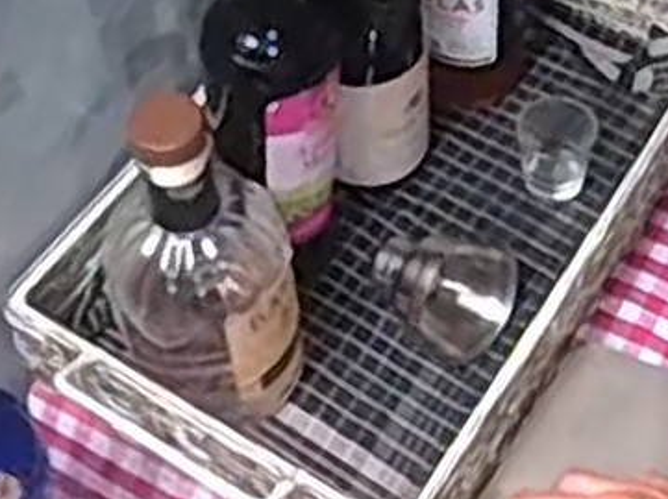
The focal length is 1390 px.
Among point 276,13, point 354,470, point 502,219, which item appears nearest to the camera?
point 276,13

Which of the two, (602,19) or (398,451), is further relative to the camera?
(602,19)

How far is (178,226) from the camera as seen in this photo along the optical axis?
2.208ft

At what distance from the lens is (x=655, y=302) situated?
81.8cm

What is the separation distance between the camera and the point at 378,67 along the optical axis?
81.0 cm

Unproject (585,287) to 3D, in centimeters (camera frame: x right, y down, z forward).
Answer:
(14.0, 2.1, 77.1)

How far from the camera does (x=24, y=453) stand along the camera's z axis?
25.94 inches

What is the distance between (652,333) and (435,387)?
13.1cm

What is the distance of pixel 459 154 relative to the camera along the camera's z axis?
0.87 m

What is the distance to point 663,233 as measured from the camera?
84.2 centimetres

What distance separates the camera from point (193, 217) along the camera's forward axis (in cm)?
67.1

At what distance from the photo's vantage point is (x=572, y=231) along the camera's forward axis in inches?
33.40

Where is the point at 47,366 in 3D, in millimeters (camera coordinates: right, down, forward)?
(-153, 62, 777)

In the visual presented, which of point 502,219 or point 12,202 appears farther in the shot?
point 502,219

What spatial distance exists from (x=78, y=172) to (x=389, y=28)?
0.19 m

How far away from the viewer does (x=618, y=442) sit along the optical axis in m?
0.76

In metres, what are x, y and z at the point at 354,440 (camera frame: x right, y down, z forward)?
(0.012, 0.105, 0.781)

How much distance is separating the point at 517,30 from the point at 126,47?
0.28m

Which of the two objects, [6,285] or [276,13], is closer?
[276,13]

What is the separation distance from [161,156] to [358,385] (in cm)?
22.8

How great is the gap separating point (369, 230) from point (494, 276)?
0.301ft

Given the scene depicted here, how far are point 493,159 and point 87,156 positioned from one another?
25.0cm

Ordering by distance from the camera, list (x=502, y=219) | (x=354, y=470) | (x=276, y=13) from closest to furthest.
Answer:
(x=276, y=13) → (x=354, y=470) → (x=502, y=219)
